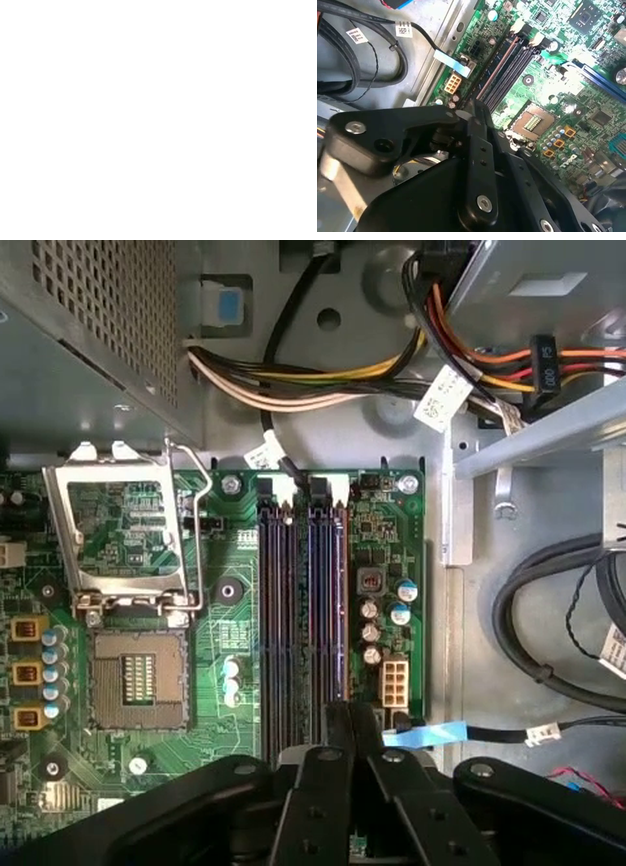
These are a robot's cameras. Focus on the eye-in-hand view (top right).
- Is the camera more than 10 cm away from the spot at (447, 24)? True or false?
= True.
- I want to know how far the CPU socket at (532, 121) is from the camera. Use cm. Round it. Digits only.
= 22
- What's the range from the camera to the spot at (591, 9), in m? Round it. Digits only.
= 0.17
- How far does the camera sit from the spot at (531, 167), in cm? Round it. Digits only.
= 10
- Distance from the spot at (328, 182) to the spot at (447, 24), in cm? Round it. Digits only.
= 16
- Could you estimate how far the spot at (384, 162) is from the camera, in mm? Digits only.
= 64
